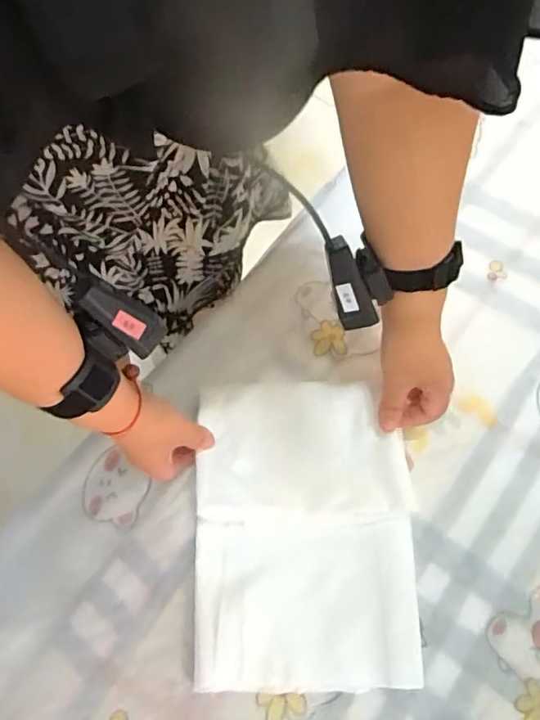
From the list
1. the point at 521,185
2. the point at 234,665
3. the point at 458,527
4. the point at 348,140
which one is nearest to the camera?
the point at 348,140

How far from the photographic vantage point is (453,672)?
18.65 inches

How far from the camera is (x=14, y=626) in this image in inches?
19.60

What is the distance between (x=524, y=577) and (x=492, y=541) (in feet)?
0.133

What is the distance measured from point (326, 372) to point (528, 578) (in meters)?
0.278

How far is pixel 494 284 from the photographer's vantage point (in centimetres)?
62.7

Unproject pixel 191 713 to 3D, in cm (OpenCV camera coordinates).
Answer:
(-6.8, 30.7, 46.5)

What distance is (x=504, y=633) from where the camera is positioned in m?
0.485

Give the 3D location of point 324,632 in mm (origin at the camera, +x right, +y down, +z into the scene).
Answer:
(49, 243, 478)

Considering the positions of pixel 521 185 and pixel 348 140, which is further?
pixel 521 185

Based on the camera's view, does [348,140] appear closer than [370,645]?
Yes

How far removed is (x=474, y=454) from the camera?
55.6 cm

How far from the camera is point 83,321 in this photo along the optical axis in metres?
0.380

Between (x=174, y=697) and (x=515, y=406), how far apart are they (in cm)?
43.8

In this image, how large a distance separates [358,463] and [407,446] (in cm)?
5.9

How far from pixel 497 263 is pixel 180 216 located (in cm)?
37.4

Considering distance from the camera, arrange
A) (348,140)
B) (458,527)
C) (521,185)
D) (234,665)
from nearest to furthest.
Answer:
(348,140) < (234,665) < (458,527) < (521,185)

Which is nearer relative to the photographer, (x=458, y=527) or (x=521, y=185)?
(x=458, y=527)

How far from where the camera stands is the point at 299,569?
50.1 centimetres

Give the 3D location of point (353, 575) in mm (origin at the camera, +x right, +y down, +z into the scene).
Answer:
(78, 199, 496)

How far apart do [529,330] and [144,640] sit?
512mm

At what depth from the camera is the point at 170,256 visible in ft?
2.049

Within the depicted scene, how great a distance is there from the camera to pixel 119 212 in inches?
20.09
